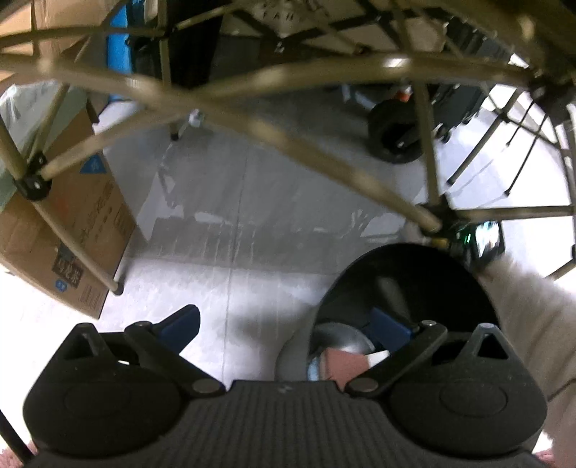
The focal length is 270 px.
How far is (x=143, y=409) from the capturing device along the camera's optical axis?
0.045 metres

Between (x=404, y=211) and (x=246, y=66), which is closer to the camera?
(x=404, y=211)

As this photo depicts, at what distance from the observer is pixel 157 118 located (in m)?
0.130

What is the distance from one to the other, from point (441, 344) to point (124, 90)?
0.178m

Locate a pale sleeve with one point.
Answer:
(533, 324)

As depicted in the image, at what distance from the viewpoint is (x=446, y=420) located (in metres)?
0.041

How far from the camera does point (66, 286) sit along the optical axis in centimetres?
29.0

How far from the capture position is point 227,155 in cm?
62.6

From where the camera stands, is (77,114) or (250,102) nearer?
(77,114)

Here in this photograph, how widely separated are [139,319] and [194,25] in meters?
0.577

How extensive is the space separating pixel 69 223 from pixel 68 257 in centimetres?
5.1

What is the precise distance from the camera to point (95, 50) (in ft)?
1.548

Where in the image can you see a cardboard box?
(68, 223)

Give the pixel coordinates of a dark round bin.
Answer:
[403, 306]

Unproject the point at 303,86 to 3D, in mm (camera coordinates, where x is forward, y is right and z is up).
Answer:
(118, 9, 77)

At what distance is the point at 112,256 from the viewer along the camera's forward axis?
1.372 feet

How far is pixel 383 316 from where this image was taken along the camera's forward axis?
4.68 inches

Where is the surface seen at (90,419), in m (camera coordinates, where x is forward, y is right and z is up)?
(0.037, -0.043, -0.039)

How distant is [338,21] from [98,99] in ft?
2.441

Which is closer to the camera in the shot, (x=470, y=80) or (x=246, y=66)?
(x=470, y=80)
